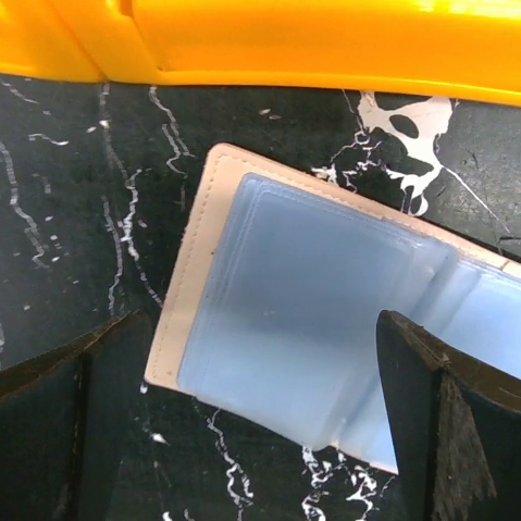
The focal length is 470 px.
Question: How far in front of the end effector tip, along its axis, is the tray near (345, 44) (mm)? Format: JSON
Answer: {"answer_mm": 16}

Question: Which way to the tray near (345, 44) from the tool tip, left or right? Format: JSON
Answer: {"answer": "right"}

